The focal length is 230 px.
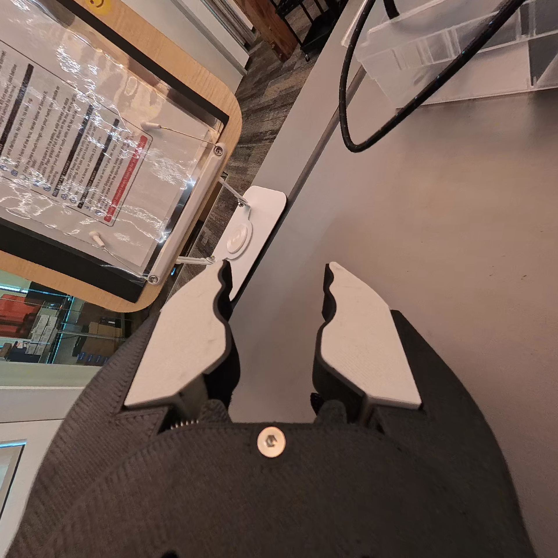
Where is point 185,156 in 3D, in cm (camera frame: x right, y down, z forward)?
(-12.0, -15.7, 30.1)

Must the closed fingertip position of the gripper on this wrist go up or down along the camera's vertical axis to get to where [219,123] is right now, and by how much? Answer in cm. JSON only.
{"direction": "up", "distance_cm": 19.0}

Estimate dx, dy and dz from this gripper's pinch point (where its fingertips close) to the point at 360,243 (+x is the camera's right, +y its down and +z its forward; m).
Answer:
(0.094, -0.032, 0.127)

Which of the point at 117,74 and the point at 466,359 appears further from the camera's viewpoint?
the point at 117,74

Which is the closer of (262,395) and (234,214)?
(262,395)

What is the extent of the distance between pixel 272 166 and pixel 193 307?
452 mm

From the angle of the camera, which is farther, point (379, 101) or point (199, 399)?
point (379, 101)

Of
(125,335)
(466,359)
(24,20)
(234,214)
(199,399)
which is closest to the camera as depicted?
(199,399)

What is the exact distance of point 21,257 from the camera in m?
0.294

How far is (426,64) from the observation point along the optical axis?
0.219m

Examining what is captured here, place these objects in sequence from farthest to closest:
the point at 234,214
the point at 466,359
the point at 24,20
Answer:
the point at 234,214 → the point at 24,20 → the point at 466,359

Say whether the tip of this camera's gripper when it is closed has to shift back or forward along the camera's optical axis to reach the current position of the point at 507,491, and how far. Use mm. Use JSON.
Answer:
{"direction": "back", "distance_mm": 98}

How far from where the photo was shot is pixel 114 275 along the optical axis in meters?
0.323

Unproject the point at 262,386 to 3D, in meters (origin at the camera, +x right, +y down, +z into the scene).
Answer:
(-0.021, 0.141, 0.308)

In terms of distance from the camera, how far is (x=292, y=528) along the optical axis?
0.039 m

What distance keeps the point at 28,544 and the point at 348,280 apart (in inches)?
4.37

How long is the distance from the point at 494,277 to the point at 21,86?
48.5cm

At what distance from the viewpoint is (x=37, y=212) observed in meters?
0.284

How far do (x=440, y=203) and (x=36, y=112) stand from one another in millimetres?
435

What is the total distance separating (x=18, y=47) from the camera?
23.9cm

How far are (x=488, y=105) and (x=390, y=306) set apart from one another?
20.8 cm

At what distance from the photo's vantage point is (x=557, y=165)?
17.1 cm

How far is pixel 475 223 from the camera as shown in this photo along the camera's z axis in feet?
0.645

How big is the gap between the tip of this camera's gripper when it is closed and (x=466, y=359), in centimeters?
15.8

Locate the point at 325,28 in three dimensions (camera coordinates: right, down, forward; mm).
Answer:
(361, -1964, 1835)

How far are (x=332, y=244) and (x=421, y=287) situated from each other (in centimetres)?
11.8

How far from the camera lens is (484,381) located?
16.3cm
